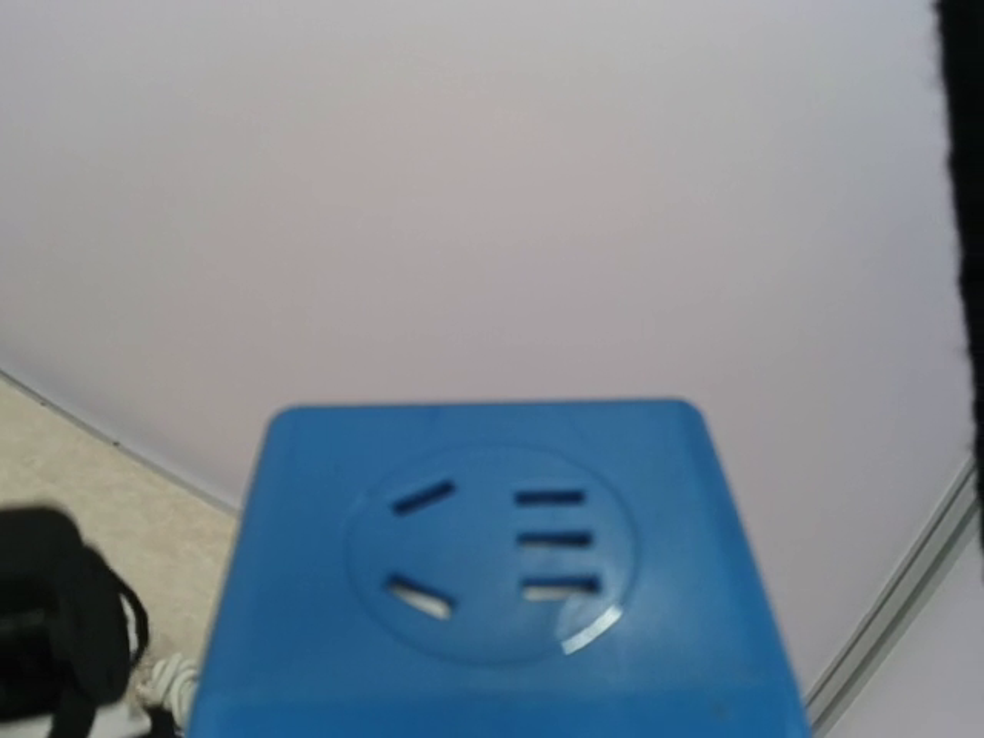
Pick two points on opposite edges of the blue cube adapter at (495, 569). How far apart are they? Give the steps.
Actual size ~ 5.5 cm
Opposite edges: (231, 569), (755, 569)
Size in the image = 755 - 231 = 524 px
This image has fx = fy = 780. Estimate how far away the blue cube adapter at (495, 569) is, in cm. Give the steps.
Depth = focal length * actual size / size in the image = 780 * 5.5 / 524 = 8.2 cm
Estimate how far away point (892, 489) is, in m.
0.651
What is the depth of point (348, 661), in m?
0.070
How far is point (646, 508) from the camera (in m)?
0.086
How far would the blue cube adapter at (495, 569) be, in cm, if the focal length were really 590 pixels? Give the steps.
Depth = focal length * actual size / size in the image = 590 * 5.5 / 524 = 6.2 cm
